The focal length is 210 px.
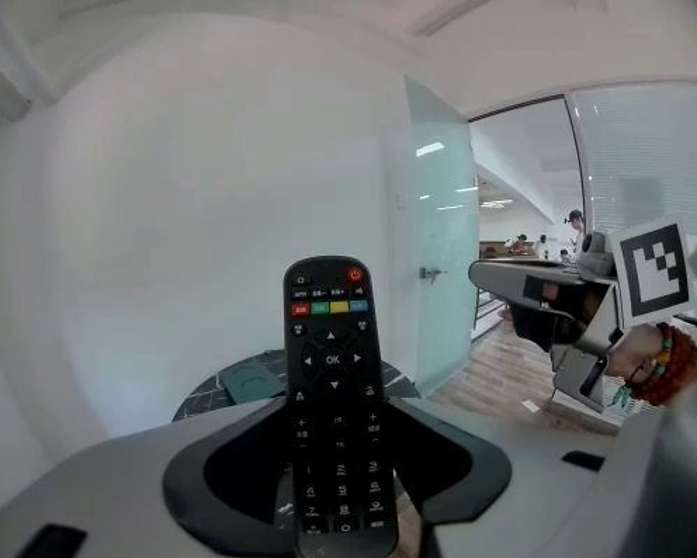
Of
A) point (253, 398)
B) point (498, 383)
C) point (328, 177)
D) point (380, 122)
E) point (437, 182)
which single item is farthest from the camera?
point (498, 383)

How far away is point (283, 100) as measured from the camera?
813 millimetres

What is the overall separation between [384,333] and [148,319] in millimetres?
1230

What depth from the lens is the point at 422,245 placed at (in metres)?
1.24

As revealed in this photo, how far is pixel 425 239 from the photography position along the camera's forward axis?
1.25 m

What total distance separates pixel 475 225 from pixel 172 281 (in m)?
2.03

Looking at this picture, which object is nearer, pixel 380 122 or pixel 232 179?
pixel 232 179

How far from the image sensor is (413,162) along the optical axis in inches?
47.62

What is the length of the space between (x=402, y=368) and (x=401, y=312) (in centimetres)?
40.1

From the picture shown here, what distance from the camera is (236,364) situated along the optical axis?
32.37 inches

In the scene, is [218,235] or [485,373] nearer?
[218,235]

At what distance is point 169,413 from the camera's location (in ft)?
2.18

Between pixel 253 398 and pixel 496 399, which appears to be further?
pixel 496 399

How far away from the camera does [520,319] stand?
0.19m

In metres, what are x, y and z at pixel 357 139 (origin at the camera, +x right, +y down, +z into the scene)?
(0.056, -0.757, 1.049)

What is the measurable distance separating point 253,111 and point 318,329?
42.60 inches

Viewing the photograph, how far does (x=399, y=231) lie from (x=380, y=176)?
1.130 ft

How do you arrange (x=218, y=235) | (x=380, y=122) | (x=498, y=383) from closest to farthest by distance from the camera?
(x=218, y=235), (x=380, y=122), (x=498, y=383)

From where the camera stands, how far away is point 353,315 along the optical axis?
10.8cm

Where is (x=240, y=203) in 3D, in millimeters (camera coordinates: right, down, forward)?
(-437, -318, 790)

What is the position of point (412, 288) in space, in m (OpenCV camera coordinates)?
(0.391, 0.058, 1.270)

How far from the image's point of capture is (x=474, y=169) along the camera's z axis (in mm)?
1577

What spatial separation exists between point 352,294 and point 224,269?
84.2 cm
